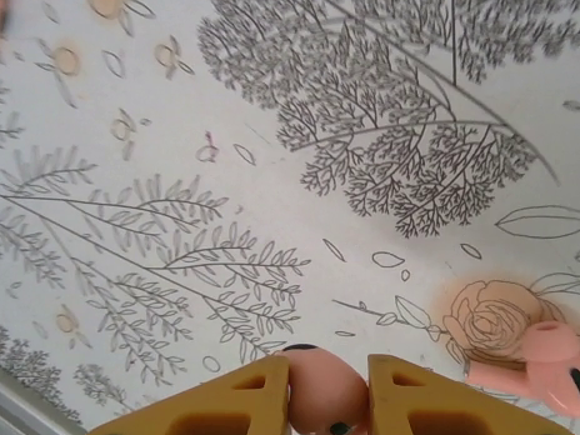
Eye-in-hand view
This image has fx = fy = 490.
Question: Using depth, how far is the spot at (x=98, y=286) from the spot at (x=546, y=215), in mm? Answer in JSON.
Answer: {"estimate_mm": 147}

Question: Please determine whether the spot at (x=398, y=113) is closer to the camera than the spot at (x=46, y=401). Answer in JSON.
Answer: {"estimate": true}

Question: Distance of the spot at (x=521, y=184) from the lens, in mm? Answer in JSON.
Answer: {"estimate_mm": 114}

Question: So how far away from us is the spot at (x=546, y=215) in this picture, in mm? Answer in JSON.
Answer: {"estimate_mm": 113}

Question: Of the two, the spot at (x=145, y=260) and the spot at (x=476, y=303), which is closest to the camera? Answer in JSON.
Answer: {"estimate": "spot at (x=476, y=303)"}

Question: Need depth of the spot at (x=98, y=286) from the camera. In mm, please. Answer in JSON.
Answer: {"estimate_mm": 179}

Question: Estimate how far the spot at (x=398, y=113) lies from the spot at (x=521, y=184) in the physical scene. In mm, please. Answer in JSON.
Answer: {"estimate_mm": 34}

